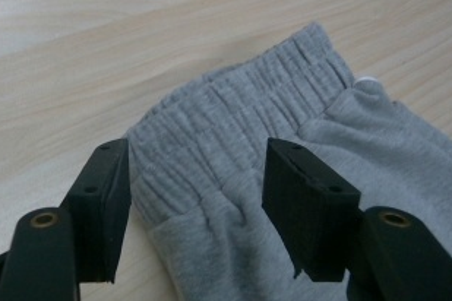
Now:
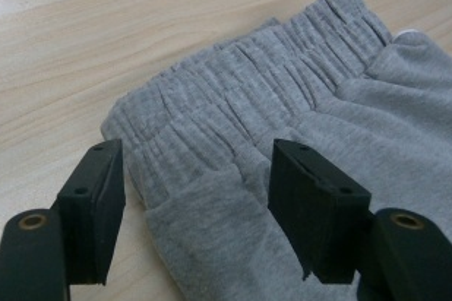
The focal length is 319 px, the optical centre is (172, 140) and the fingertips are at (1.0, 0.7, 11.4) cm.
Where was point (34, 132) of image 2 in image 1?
[65, 148]
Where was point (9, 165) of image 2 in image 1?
[43, 177]
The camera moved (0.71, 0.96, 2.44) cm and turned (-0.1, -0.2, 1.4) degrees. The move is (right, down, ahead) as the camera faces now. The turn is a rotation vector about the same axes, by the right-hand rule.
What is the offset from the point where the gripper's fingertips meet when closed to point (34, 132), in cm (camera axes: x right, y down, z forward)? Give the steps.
Match in image 1: (65, 148)
Lens distortion: small
Corrected for the turn = (65, 148) rotated by (0.1, 0.2, -1.4) degrees = (66, 150)
Disparity in x = 66 − 34 = 32 px
Pixels from centre = 66 − 172 = -106 px
Depth = (focal length × move right − pixels from centre × move ahead) / disparity = (319 × 0.71 − (-106) × 2.44) / 32 = (226.49 − (-258.64)) / 32 = 485.13 / 32 = 15.2 cm
Right of the camera = (x − centre x) × depth / focal length = (34 − 172) × 15.2 / 319 = -6.6 cm
Down from the camera = (y − centre y) × depth / focal length = (132 − 140) × 15.2 / 319 = -0.4 cm
Offset = (right, down, depth) − fingertips = (-6.6, -0.4, 15.2) − (1.0, 0.7, 11.4) = (-7.6, -1.1, 3.8) cm
Between the fingers? no
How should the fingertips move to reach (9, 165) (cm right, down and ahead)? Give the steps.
Match in image 1: (43, 177)
Lens distortion: small
Corrected for the turn = (43, 177) rotated by (0.1, 0.2, -1.4) degrees = (45, 180)
Disparity in x = 45 − 9 = 36 px
Pixels from centre = 45 − 172 = -127 px
Depth = (focal length × move right − pixels from centre × move ahead) / disparity = (319 × 0.71 − (-127) × 2.44) / 36 = (226.49 − (-309.88)) / 36 = 536.37 / 36 = 14.9 cm
Right of the camera = (x − centre x) × depth / focal length = (9 − 172) × 14.9 / 319 = -7.6 cm
Down from the camera = (y − centre y) × depth / focal length = (165 − 140) × 14.9 / 319 = 1.2 cm
Offset = (right, down, depth) − fingertips = (-7.6, 1.2, 14.9) − (1.0, 0.7, 11.4) = (-8.6, 0.5, 3.5) cm
Between the fingers? no
